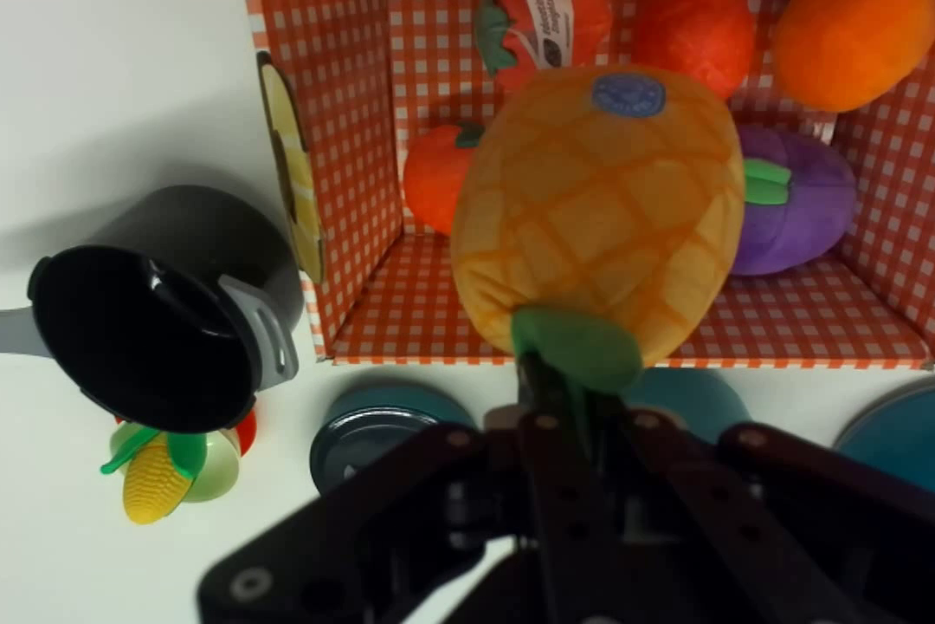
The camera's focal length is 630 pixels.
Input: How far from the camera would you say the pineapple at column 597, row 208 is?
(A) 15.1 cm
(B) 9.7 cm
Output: A
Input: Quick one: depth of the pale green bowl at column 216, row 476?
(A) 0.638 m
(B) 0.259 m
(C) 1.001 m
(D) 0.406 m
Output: D
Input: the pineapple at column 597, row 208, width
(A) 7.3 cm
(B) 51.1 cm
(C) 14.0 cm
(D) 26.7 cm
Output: A
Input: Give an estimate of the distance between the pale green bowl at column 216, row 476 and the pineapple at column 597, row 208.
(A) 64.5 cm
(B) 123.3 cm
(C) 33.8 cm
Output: C
